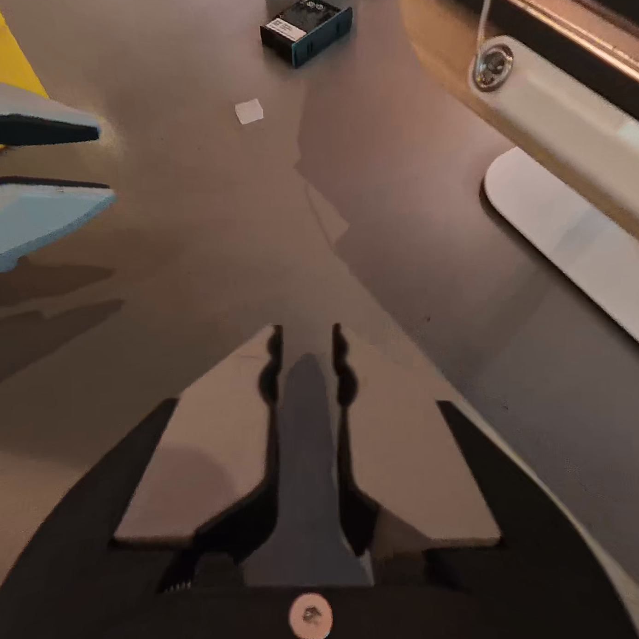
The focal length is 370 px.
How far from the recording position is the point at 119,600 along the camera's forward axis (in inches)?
1.94

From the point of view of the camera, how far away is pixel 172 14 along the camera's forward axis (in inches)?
12.05

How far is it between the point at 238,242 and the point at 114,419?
111 millimetres

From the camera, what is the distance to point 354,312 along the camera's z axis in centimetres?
19.0

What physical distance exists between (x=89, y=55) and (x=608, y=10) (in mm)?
313

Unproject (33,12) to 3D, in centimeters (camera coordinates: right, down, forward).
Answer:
(-21.9, -23.0, 30.8)

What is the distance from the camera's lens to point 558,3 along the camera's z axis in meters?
0.122

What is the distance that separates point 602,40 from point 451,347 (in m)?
0.113

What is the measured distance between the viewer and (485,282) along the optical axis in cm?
19.8

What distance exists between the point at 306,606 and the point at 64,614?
35 mm

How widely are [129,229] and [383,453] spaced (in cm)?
19.9

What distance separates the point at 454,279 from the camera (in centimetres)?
19.9

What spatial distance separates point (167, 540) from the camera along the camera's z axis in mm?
58

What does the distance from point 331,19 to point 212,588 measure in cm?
33.0

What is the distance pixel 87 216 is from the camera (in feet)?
0.409

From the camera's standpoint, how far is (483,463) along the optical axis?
0.075m

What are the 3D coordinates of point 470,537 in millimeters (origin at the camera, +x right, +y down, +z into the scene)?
(26, 38, 60)

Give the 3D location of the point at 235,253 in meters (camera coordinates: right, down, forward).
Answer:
(-0.046, -0.034, 0.207)
